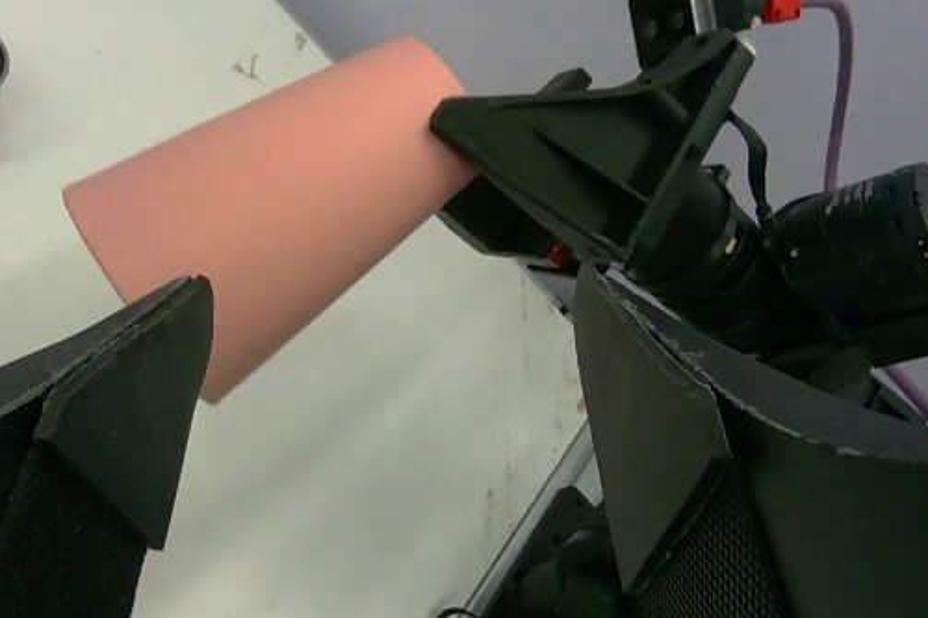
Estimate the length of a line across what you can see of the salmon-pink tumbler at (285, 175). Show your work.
Actual span ≈ 12.6 cm
Endpoints: (137, 298), (434, 54)
Span in the image = √((434 − 137)² + (298 − 54)²) = 384 px
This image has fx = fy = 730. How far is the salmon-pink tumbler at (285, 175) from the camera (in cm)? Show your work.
Depth = focal length × actual span / span in the image = 730 × 12.6 / 384 = 24.0 cm
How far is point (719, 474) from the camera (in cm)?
7.7
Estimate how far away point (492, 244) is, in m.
0.316
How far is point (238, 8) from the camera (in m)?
0.715
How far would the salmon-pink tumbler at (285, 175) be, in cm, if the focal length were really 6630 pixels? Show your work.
Depth = focal length × actual span / span in the image = 6630 × 12.6 / 384 = 217.5 cm
